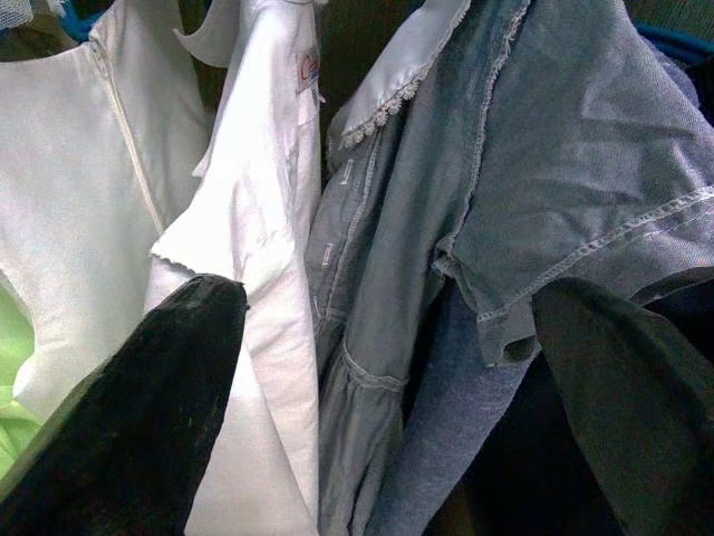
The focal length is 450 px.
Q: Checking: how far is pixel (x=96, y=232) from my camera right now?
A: About 0.257 m from the camera.
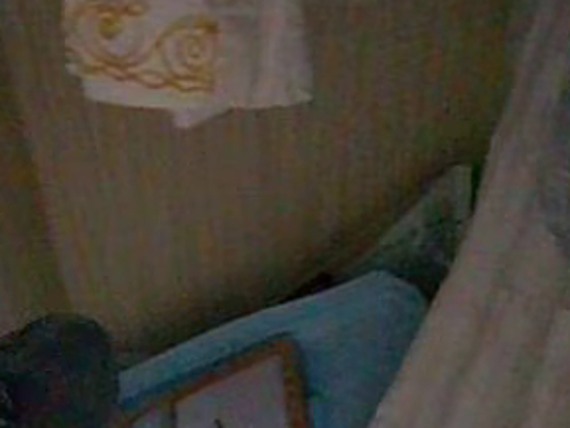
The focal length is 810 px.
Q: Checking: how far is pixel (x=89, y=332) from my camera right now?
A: About 0.096 m from the camera.
